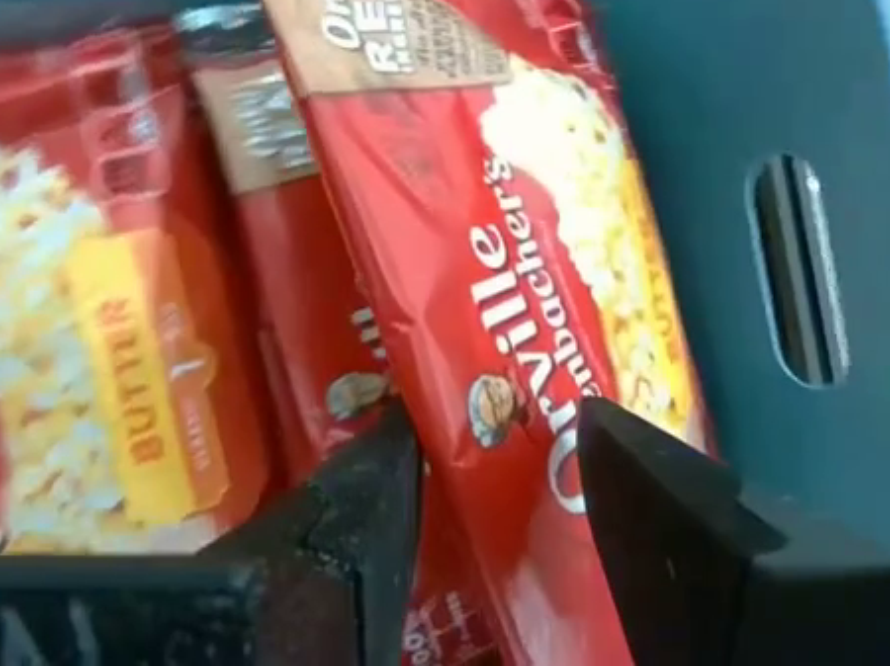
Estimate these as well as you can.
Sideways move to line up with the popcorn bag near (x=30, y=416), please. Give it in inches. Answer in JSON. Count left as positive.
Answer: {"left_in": 3.5}
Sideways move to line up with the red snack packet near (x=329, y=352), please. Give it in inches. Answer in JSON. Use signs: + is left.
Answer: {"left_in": 1.3}
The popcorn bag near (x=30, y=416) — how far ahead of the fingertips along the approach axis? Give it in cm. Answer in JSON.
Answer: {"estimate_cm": 1.3}
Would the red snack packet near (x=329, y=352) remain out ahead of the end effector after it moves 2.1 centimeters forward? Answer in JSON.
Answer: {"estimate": true}
